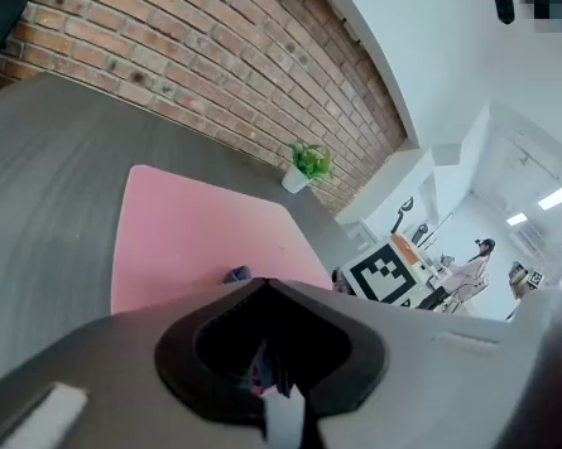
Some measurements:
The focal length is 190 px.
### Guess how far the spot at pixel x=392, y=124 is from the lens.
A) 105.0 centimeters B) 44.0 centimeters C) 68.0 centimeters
A) 105.0 centimeters

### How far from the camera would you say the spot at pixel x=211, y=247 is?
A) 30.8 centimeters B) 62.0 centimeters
A) 30.8 centimeters

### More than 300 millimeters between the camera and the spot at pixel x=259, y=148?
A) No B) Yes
B) Yes

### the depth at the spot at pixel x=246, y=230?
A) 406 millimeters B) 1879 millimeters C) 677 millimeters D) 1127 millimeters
A) 406 millimeters

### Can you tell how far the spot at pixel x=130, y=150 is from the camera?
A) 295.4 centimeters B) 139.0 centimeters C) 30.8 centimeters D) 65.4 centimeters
C) 30.8 centimeters

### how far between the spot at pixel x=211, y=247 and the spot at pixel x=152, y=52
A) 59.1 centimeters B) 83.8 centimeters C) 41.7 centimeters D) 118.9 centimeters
A) 59.1 centimeters

